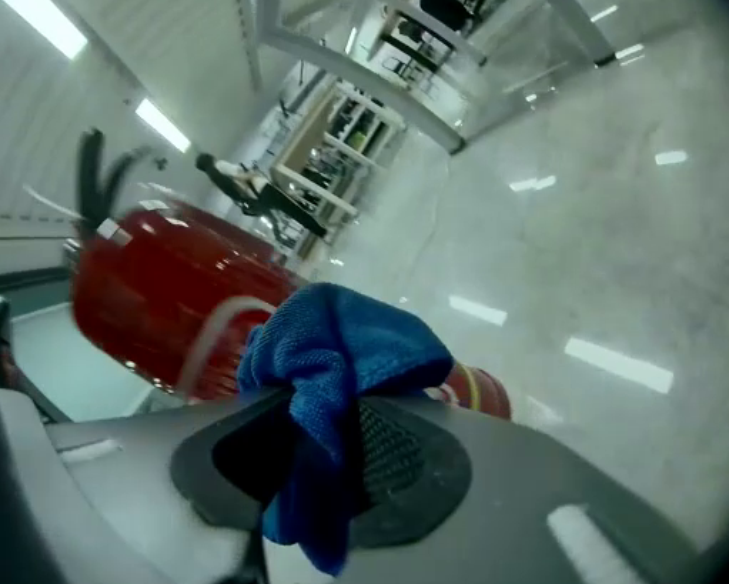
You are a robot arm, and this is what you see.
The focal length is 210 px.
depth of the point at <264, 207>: 165 centimetres
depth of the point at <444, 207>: 56 centimetres
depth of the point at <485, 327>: 31 centimetres
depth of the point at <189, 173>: 272 centimetres
